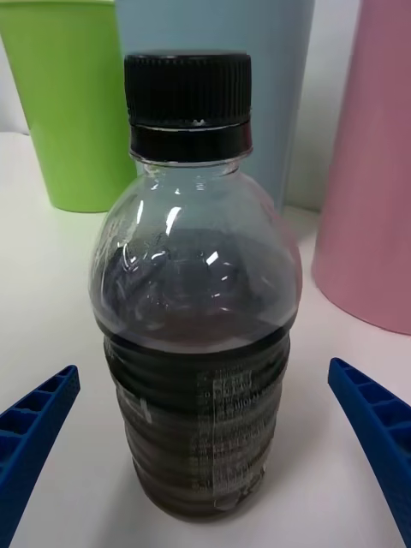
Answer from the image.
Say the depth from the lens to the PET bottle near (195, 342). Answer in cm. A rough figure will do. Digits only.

9

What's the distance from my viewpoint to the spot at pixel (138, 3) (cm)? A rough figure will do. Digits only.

22

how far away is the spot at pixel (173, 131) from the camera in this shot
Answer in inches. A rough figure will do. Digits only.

3

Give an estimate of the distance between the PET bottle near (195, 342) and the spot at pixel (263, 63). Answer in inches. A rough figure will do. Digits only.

9

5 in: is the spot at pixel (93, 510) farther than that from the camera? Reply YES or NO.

YES

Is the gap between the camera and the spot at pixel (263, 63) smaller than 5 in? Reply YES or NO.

NO

